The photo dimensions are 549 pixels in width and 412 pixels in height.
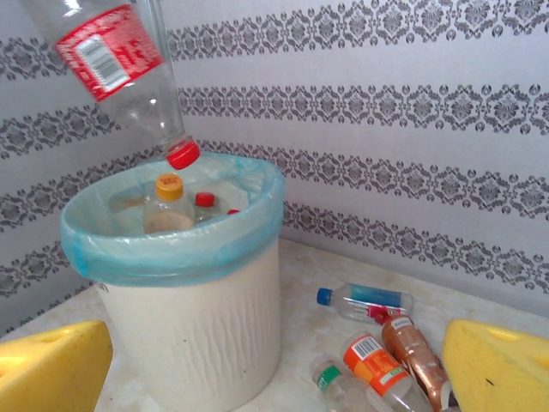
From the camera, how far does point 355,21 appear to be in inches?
22.60

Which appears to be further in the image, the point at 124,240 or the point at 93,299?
the point at 93,299

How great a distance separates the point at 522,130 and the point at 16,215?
0.92 m

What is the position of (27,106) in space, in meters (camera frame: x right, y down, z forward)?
(-0.483, -0.200, 0.650)

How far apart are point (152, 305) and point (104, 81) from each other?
22.0 cm

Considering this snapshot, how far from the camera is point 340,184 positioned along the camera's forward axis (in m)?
0.72

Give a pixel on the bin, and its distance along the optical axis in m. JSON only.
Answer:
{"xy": [193, 326], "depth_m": 0.370}

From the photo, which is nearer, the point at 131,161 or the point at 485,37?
the point at 485,37

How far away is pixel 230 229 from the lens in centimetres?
33.0

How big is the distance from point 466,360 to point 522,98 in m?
0.55

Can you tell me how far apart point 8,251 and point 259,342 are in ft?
1.88

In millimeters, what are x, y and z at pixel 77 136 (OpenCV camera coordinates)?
(-434, -162, 737)

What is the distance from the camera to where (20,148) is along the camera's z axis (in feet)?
2.15

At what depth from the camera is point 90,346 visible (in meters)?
0.09

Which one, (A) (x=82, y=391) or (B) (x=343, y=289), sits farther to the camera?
(B) (x=343, y=289)

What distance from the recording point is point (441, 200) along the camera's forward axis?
610 mm

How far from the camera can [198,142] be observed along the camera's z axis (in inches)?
36.24

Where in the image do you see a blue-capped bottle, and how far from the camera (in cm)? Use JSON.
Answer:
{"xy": [364, 300], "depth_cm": 57.5}

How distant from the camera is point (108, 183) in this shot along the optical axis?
1.553 feet
